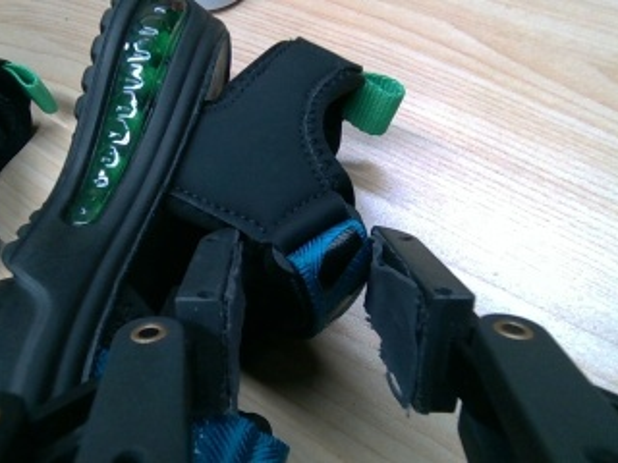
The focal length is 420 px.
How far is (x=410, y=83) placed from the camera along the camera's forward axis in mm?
182

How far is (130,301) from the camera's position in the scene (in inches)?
3.59

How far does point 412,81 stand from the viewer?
0.600 ft

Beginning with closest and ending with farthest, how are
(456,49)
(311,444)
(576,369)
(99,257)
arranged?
(576,369), (99,257), (311,444), (456,49)

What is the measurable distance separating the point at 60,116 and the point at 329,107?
13.8 cm

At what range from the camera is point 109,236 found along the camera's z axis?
101mm

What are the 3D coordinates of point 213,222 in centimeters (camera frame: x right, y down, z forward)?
(-2.3, -0.2, 9.7)

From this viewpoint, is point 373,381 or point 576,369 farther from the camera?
point 373,381

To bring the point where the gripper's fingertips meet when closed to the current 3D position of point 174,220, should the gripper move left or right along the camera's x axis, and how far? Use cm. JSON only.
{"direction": "left", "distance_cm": 3.2}

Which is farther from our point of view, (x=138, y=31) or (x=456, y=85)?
(x=456, y=85)

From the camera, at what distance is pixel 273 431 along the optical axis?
0.128 metres

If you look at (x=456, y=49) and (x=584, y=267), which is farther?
(x=456, y=49)

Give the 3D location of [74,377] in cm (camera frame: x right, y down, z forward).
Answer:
(-4.9, 3.0, 8.2)

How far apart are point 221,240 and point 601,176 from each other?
0.466 ft

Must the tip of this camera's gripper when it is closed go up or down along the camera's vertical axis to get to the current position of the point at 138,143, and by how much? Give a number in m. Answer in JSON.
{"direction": "up", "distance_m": 0.033}

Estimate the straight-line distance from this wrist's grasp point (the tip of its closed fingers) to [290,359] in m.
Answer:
0.042

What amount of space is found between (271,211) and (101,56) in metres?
0.070

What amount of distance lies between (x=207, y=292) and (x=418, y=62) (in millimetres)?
158

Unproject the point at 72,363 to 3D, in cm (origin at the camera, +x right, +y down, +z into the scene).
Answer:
(-5.0, 2.8, 8.5)

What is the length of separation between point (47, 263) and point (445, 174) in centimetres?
13.5

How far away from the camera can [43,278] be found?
0.094m

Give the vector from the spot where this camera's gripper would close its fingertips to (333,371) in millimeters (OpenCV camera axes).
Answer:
(9, 36, 22)

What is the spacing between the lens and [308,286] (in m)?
0.090

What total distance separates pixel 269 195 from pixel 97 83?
2.31 inches

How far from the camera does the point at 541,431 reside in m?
0.051

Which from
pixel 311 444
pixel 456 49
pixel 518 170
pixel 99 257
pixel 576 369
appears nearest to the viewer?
pixel 576 369

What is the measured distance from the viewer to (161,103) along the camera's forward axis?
0.378 ft
